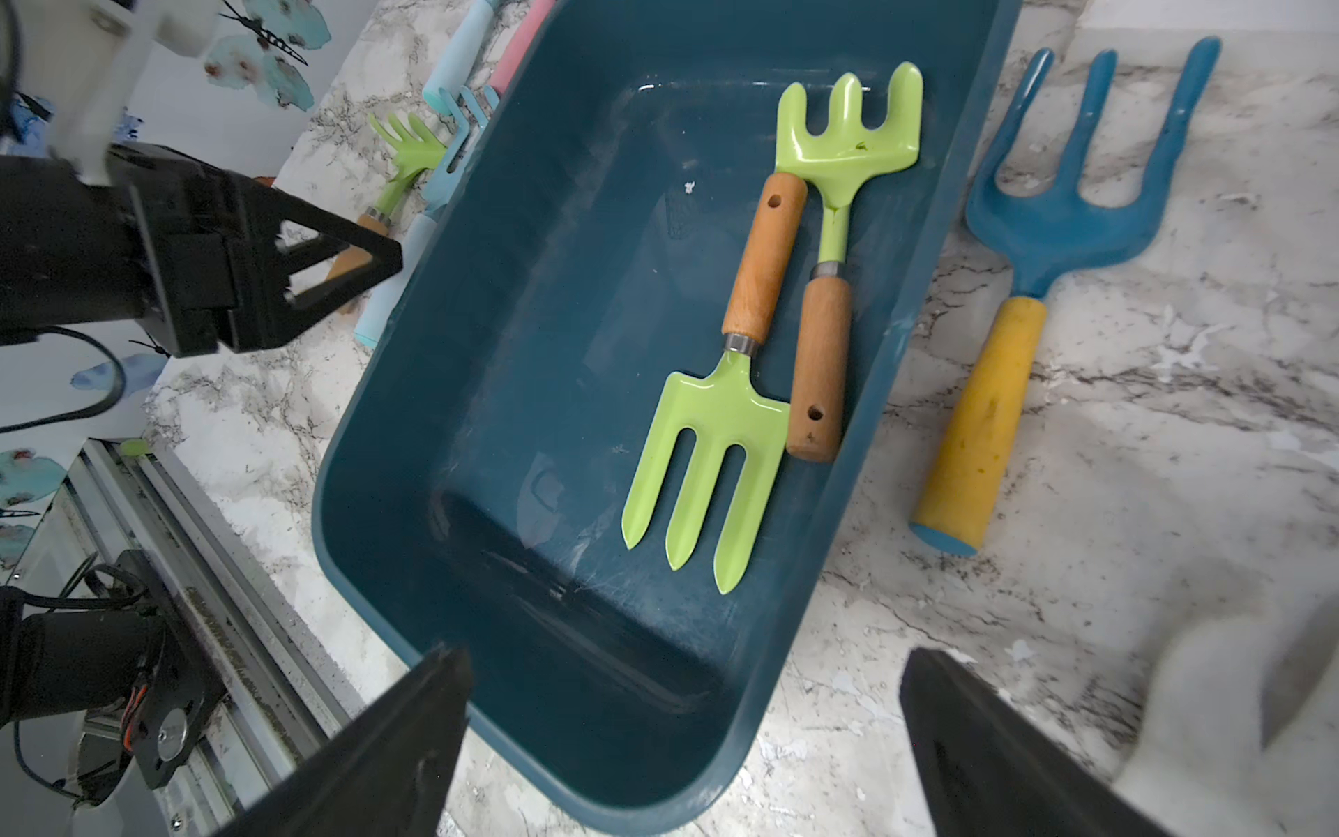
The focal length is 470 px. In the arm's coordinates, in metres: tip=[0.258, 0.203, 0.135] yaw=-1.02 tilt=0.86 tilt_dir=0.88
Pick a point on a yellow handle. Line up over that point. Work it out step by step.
Yellow handle: at (955, 507)
Going straight down, the gripper lands at: (776, 635)
Offset right in the image ≈ 0.073 m
Offset up in the image ≈ 0.046 m
Image right, in the arm's axes = (cos(yaw), sin(yaw)) = (cos(-1.02), sin(-1.02)) = (0.523, -0.852)
Image up, in the arm's axes = (-sin(yaw), cos(yaw)) = (0.852, 0.523)
Move = offset right × image right + offset up × image up = 0.073 × (0.523, -0.852) + 0.046 × (0.852, 0.523) = (0.077, -0.038) m
Goal = tip + move = (0.258, 0.203) + (0.077, -0.038) = (0.335, 0.165) m
Length of the move = √(0.077² + (-0.038)²) = 0.086 m
Lined up already (within 0.02 m)? 0.086 ≥ 0.02, so no
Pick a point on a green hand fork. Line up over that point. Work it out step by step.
Green hand fork: at (848, 155)
Going straight down, the gripper lands at: (776, 635)
Offset right in the image ≈ 0.053 m
Offset up in the image ≈ 0.202 m
Image right, in the arm's axes = (cos(yaw), sin(yaw)) = (cos(-1.02), sin(-1.02)) = (0.523, -0.852)
Image up, in the arm's axes = (-sin(yaw), cos(yaw)) = (0.852, 0.523)
Move = offset right × image right + offset up × image up = 0.053 × (0.523, -0.852) + 0.202 × (0.852, 0.523) = (0.200, 0.060) m
Goal = tip + move = (0.258, 0.203) + (0.200, 0.060) = (0.458, 0.263) m
Length of the move = √(0.200² + 0.060²) = 0.209 m
Lined up already (within 0.02 m)? 0.209 ≥ 0.02, so no
